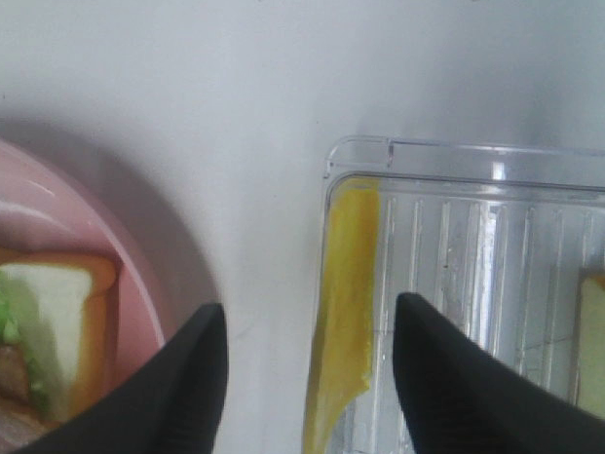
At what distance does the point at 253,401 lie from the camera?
0.211m

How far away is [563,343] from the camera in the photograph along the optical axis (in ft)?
0.662

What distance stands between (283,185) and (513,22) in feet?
0.367

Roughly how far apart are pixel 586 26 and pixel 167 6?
16.7cm

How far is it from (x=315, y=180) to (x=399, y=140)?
38 mm

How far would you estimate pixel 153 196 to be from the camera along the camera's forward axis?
0.205 meters

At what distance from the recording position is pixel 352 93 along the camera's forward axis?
0.197m

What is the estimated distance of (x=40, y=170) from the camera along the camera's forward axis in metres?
0.170

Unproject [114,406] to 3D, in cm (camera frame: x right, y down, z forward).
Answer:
(-2.9, 2.7, 7.6)

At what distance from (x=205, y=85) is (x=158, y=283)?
8.3cm

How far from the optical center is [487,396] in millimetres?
76

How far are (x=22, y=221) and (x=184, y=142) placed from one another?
0.073m

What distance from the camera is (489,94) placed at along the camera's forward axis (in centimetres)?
19.4

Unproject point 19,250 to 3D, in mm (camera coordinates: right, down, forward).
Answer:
(-117, 10, 203)

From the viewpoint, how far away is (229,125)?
0.200 m

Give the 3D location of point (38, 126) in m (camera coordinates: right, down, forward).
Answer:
(-0.111, -0.042, 0.204)

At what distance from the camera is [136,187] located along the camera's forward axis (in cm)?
20.5

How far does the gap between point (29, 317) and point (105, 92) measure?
0.093 meters
